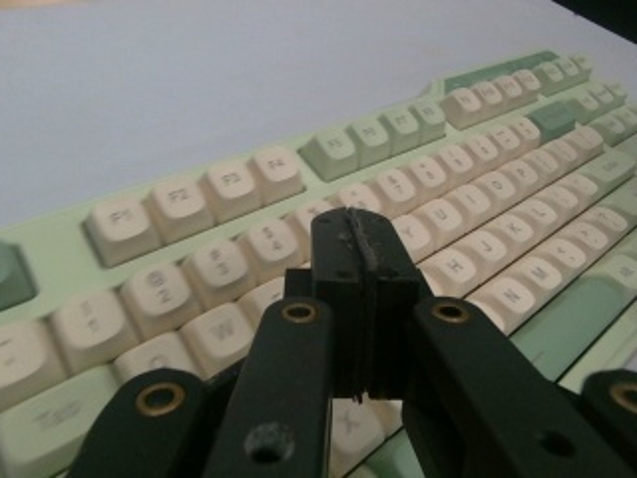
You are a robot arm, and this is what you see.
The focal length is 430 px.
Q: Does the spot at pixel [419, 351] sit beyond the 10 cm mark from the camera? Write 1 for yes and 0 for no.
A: 0
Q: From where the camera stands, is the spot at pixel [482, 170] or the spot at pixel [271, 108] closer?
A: spot at pixel [482, 170]
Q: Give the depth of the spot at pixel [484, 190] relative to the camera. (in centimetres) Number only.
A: 18.4
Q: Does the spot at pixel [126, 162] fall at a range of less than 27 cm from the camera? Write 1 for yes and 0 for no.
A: 1
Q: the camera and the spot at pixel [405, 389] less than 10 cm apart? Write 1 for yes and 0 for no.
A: 1
